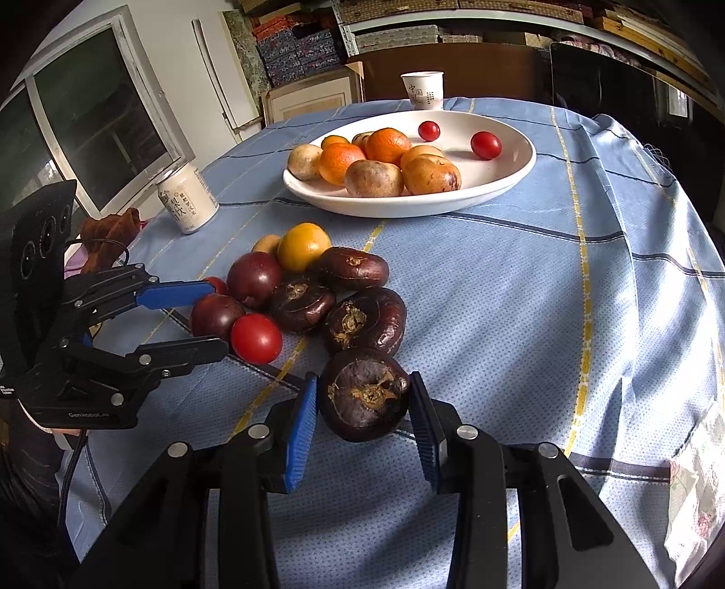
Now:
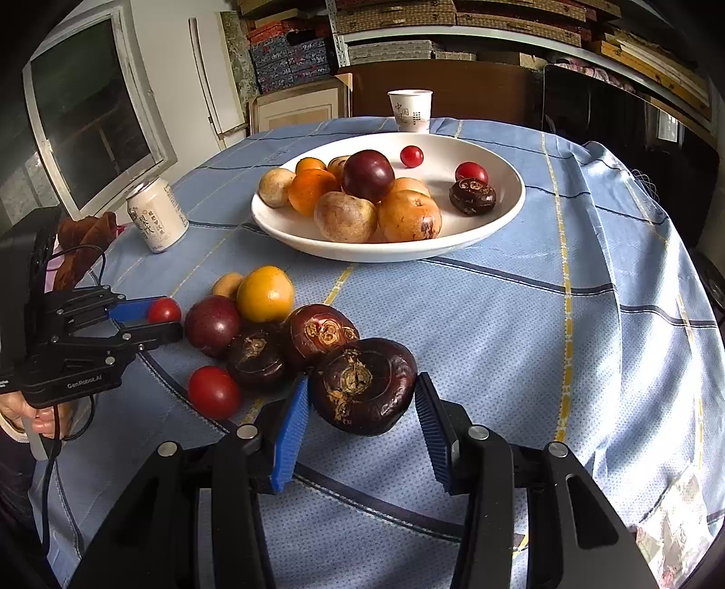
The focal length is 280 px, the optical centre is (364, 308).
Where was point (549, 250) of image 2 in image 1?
[562, 206]
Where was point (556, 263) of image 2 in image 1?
[570, 216]
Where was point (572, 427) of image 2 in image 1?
[597, 348]
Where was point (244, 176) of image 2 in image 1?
[268, 160]
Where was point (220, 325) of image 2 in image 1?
[262, 276]
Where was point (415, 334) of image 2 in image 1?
[445, 275]
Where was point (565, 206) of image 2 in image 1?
[576, 170]
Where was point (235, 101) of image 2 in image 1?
[248, 96]
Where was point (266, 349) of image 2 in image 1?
[307, 291]
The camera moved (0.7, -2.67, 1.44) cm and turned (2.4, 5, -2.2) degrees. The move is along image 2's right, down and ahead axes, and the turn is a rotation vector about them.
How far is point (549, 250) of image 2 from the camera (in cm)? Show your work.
Same point in image 1: (562, 206)
Lens distortion: too large to triangulate
Depth ≈ 18.9 cm
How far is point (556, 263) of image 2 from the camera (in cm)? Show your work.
Same point in image 1: (570, 216)
Lens distortion: too large to triangulate
Depth ≈ 17.9 cm
